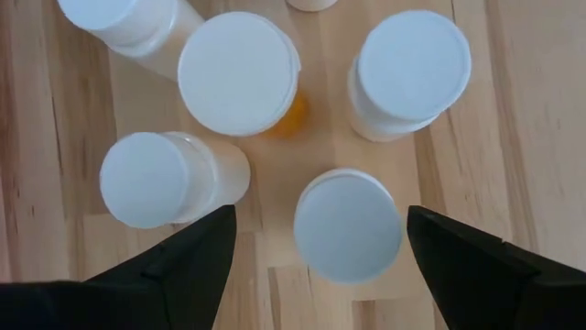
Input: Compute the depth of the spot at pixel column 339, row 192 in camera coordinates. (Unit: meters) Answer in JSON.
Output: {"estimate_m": 0.095}
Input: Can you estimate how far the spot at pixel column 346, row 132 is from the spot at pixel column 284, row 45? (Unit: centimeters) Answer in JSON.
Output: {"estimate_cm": 7.3}
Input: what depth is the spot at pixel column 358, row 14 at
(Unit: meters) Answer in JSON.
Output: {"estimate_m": 0.164}
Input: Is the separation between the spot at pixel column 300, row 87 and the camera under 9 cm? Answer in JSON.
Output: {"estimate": false}
